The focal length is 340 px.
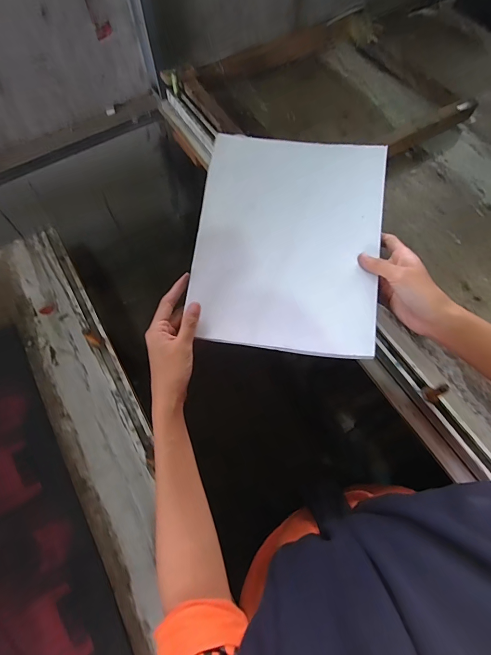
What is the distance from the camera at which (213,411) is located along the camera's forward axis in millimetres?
638

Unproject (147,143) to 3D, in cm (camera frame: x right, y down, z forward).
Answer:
(-32.6, -61.4, 114.8)

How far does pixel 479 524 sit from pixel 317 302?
0.812 ft

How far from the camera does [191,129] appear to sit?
2.320 ft

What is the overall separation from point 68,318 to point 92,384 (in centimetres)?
13.8

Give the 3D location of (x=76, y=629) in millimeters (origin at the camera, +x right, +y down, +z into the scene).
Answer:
(-212, 378, 431)

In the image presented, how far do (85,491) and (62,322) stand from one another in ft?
0.950

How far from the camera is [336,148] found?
433 millimetres

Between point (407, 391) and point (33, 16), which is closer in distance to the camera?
point (407, 391)

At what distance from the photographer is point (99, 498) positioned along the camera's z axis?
50.6cm

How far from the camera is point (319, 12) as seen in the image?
116.4 cm

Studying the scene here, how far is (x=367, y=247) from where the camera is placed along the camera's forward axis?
15.86 inches

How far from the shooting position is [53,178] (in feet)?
3.591

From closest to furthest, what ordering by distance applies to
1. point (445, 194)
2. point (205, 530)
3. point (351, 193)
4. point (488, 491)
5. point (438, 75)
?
point (488, 491), point (205, 530), point (351, 193), point (445, 194), point (438, 75)

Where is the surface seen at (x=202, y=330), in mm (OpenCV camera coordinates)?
(-48, 4, 388)

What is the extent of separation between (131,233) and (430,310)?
3.980 ft

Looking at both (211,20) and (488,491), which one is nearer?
(488,491)

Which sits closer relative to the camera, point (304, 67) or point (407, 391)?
point (407, 391)

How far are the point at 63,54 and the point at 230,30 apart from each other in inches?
20.60

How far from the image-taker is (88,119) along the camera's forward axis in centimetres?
103.5

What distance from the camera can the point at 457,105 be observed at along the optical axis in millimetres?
716

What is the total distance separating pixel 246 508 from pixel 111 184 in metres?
1.114

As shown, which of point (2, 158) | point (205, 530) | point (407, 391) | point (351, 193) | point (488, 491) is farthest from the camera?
point (2, 158)
